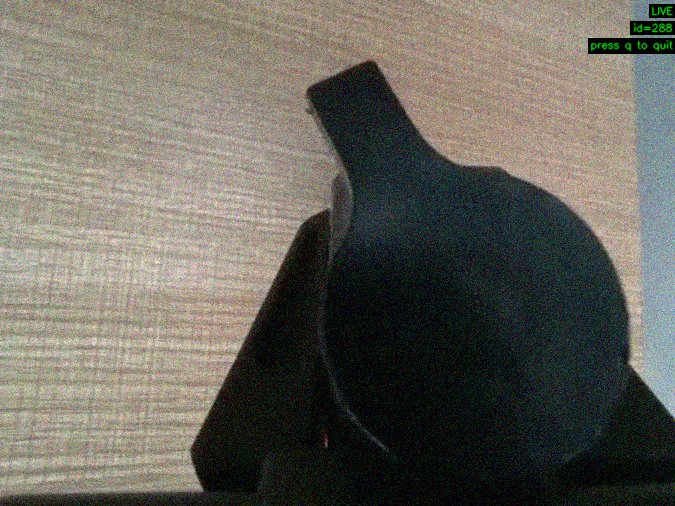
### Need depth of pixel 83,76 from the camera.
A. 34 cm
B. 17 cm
B

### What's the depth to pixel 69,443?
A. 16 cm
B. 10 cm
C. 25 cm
A

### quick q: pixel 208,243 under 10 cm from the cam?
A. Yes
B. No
B

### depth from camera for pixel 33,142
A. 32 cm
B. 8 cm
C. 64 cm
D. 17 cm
D

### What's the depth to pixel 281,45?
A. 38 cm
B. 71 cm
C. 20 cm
C

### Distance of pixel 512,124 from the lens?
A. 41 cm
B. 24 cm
B

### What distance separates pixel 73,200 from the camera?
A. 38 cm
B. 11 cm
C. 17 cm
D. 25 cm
C

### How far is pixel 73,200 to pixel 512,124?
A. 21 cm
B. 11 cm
A

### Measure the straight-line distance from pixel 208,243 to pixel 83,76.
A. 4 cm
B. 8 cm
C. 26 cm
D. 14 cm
B

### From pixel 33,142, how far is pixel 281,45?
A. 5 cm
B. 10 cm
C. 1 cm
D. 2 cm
B

